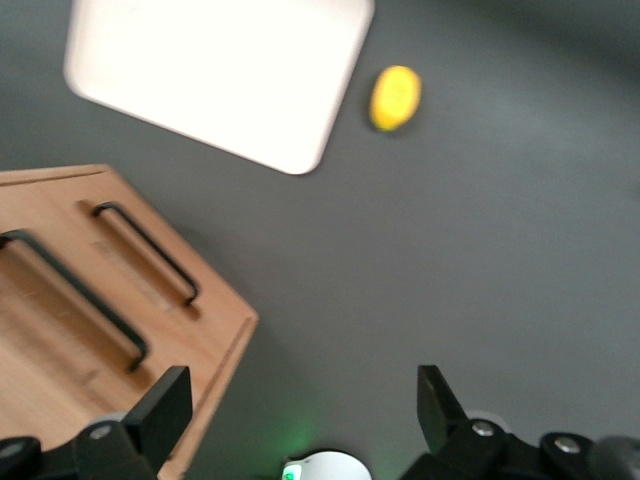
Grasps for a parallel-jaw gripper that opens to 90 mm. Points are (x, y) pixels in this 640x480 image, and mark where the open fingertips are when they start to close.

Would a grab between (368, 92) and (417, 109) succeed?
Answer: Yes

